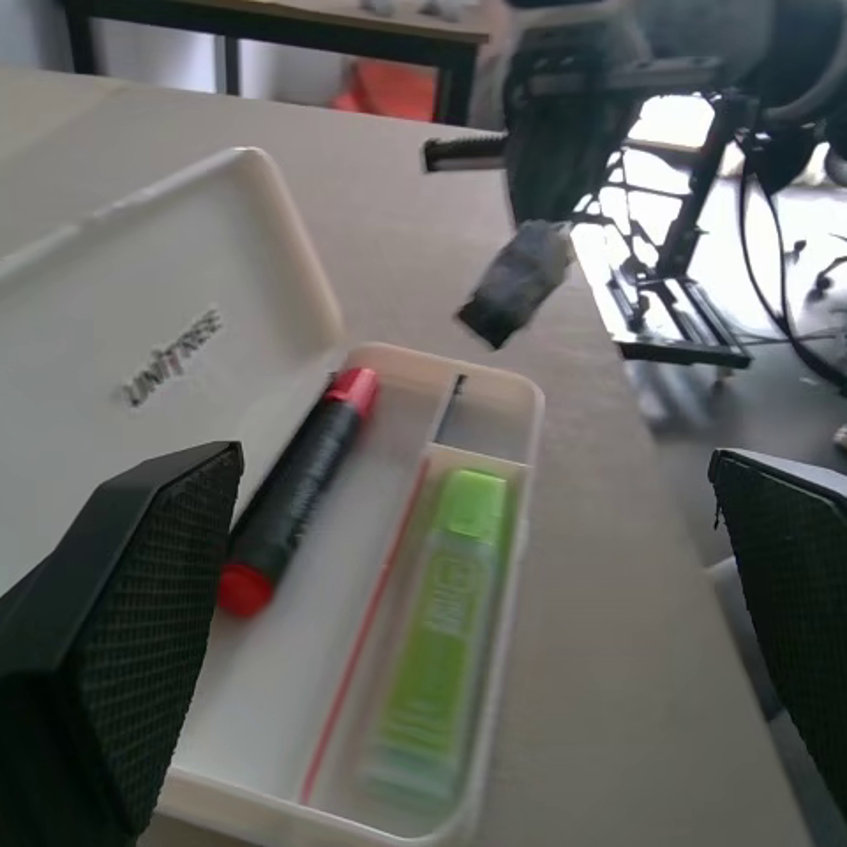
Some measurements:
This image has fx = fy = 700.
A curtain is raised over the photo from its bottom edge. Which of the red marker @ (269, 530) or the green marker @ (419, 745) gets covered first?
the green marker
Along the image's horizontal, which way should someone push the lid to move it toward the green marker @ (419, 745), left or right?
right
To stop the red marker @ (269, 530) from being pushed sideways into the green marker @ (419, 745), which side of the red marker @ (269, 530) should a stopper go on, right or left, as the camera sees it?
right
